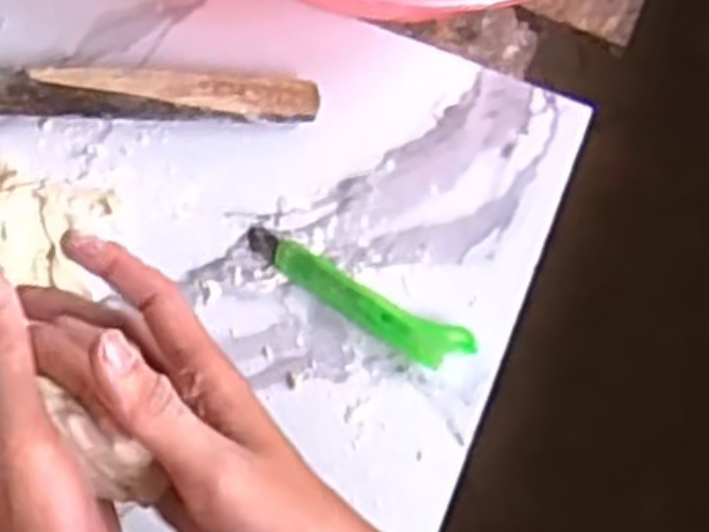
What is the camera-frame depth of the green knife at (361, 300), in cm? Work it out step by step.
Edge pixels: (247, 238), (474, 354)
Actual size across the view ≈ 17.0 cm
Size in pixels = √((474 - 247)² + (354 - 238)²) = 255 px
Focal length ≈ 1090 px
Depth = focal length · actual size / size in pixels = 1090 · 17.0 / 255 = 72.7 cm
